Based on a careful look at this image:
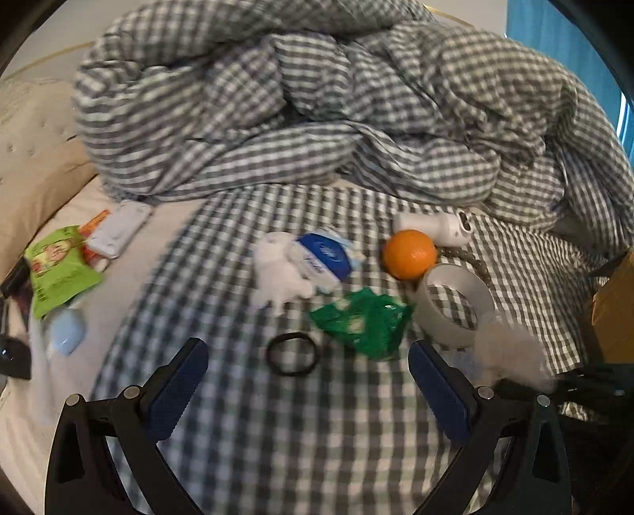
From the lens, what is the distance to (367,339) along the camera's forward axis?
0.169m

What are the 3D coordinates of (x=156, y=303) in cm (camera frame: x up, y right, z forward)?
(-2.9, -13.7, 19.1)

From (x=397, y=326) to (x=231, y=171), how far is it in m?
0.274

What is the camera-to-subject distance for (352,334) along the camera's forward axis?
7.08 inches

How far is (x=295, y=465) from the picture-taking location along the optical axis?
0.129 m

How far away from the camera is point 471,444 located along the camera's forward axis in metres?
0.042

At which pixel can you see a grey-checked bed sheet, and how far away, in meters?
[277,435], 0.141 meters

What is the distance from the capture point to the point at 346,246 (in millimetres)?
236

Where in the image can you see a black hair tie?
(292,353)

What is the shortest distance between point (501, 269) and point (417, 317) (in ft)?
0.565

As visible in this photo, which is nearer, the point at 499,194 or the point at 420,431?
the point at 420,431

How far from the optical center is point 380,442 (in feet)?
0.451

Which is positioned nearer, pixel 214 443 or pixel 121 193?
pixel 214 443

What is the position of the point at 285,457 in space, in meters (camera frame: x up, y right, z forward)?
(-0.127, -0.016, 0.131)

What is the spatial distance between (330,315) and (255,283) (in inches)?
3.09

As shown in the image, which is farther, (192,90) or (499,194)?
(499,194)

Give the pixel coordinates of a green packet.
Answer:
(60,265)

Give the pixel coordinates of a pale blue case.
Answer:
[67,330]

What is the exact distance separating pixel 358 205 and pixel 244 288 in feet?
0.611

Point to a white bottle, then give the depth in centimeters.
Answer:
(436, 228), 25.5 centimeters

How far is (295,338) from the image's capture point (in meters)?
0.193

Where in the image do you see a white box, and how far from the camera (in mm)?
(119,233), 255 mm

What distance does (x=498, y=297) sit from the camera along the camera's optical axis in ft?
0.746
